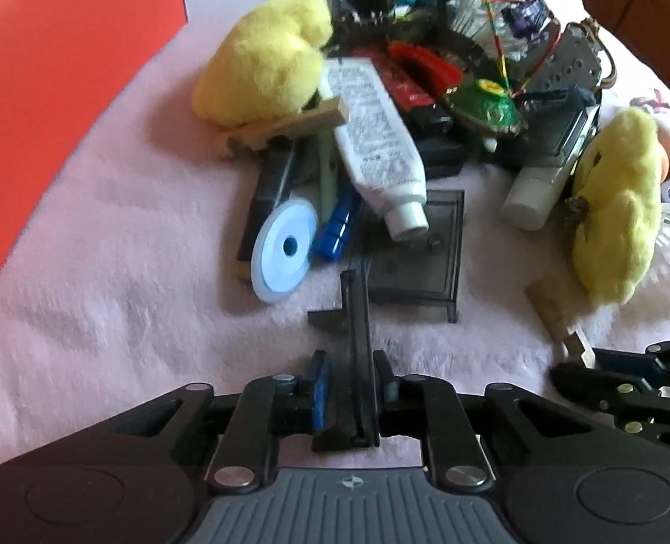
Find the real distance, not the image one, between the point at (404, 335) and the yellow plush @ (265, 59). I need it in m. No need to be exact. roughly 0.15m
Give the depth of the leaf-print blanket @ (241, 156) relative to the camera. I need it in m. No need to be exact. leaf-print blanket not visible
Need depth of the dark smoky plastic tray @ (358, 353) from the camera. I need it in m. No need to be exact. roughly 0.13m
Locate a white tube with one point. (377, 137)
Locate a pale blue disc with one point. (286, 248)
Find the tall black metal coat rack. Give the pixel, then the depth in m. can't see any tall black metal coat rack
